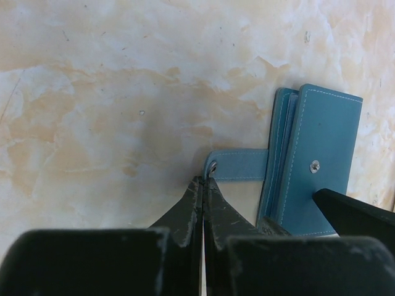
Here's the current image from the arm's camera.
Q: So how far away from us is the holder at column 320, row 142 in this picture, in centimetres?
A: approx. 17.7 cm
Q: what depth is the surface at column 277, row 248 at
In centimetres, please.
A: approx. 3.2 cm
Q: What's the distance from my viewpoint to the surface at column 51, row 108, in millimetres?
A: approx. 111 mm
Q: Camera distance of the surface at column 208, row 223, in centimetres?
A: approx. 8.5 cm
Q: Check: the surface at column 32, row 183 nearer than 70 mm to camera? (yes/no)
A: no
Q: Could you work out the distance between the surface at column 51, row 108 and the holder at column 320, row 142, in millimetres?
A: approx. 158 mm
